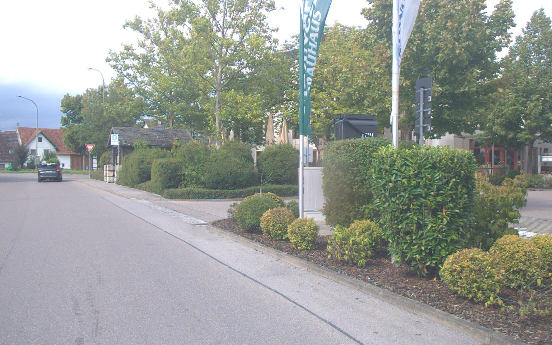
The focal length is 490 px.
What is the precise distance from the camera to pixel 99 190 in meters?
30.1

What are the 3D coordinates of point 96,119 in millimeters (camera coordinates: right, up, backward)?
(-16364, 4648, -45045)

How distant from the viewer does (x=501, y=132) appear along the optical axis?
83.1ft

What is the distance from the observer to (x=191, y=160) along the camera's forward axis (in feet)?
69.5

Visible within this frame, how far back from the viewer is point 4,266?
26.0 ft

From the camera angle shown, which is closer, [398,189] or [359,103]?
[398,189]

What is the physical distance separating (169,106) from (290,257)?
3499 centimetres

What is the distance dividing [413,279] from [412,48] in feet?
28.2

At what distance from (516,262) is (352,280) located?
1.91 meters

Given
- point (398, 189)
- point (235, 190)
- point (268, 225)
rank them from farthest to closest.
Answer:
point (235, 190) > point (268, 225) > point (398, 189)

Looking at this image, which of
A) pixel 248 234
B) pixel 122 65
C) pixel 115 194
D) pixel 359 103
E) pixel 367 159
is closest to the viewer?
pixel 367 159

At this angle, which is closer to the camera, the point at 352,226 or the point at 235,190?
the point at 352,226

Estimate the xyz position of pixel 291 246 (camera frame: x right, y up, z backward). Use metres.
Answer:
(0.26, -1.24, -8.70)

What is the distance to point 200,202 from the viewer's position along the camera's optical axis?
20.0 m

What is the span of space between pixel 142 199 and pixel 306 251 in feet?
49.7

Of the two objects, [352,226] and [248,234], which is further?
[248,234]

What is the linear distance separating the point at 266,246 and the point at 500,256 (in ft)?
14.7

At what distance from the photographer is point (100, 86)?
201ft

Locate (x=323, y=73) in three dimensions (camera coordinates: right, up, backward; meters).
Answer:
(2.90, 5.73, -29.96)

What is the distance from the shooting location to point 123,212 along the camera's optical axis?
1662cm

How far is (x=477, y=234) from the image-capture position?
6886 mm

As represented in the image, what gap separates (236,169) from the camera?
20826mm

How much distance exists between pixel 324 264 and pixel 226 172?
13667 millimetres
